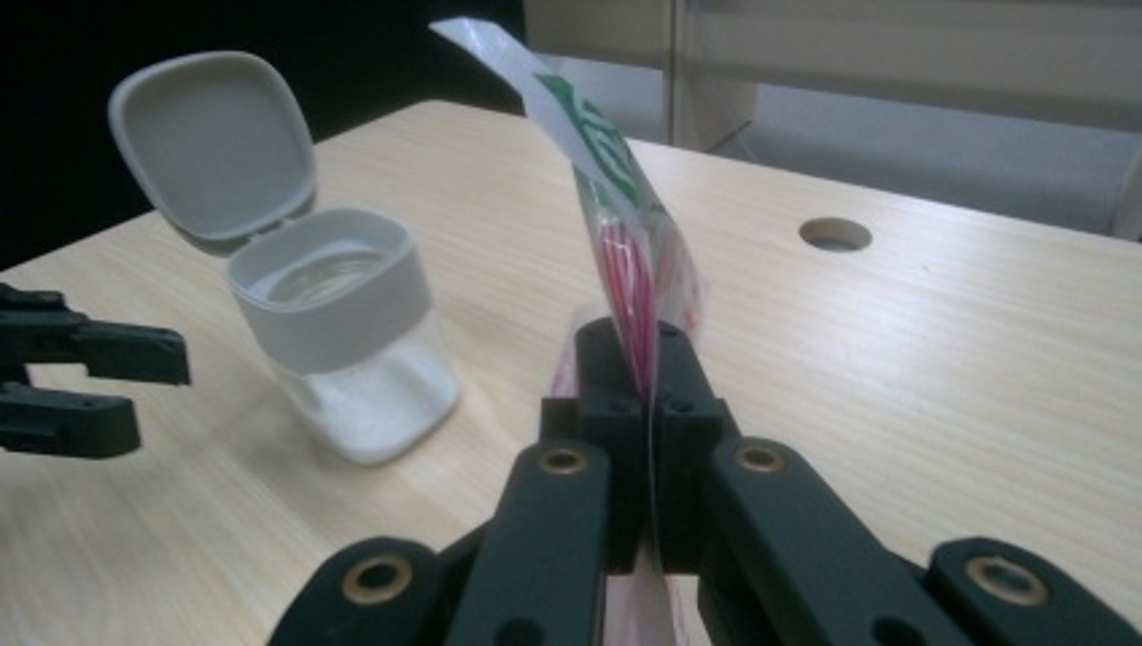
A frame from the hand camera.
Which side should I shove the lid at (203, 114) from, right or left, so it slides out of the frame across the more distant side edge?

left

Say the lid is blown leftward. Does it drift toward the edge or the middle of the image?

the edge

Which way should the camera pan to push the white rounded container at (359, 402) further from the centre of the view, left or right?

right

